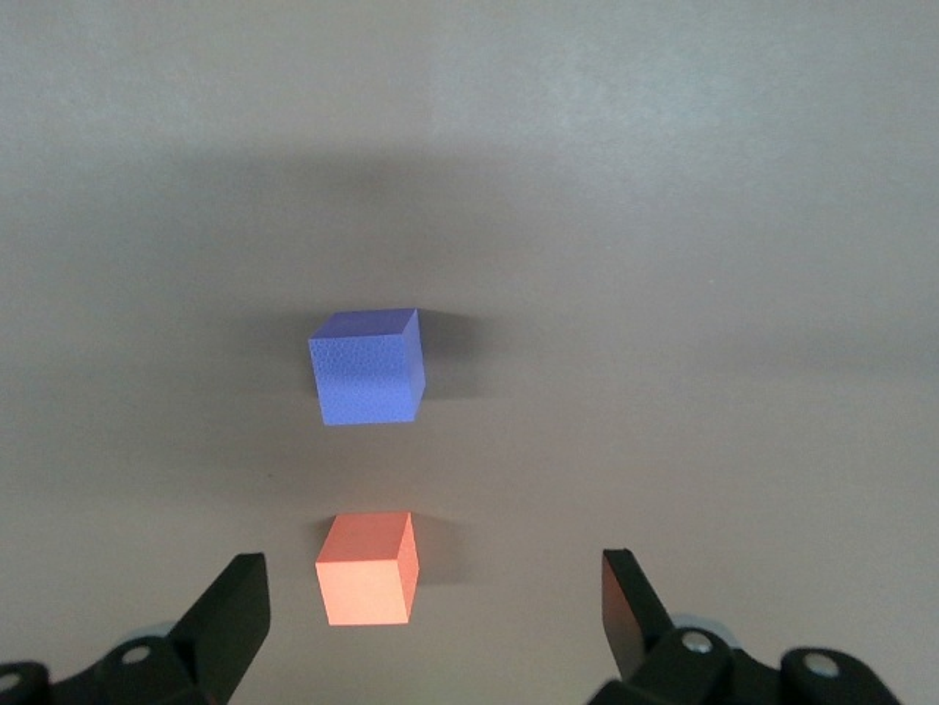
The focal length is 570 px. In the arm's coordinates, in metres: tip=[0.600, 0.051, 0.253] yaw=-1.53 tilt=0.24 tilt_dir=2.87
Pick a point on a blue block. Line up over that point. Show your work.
Blue block: pixel (367, 353)
Where the gripper would land: (480, 319)
Error right in the image ≈ -0.067 m
Error up in the image ≈ -0.005 m
Image right, in the arm's axes = (cos(yaw), sin(yaw)) = (cos(-1.53), sin(-1.53)) = (0.041, -0.999)
Image up, in the arm's axes = (-sin(yaw), cos(yaw)) = (0.999, 0.041)
Move = error right × image right + error up × image up = -0.067 × (0.041, -0.999) + (-0.005) × (0.999, 0.041) = (-0.008, 0.067) m
New position = tip + move = (0.600, 0.051) + (-0.008, 0.067) = (0.592, 0.118) m
Length of the move = √((-0.008)² + 0.067²) = 0.067 m
Already lined up (within 0.02 m)? 0.067 ≥ 0.02, so no
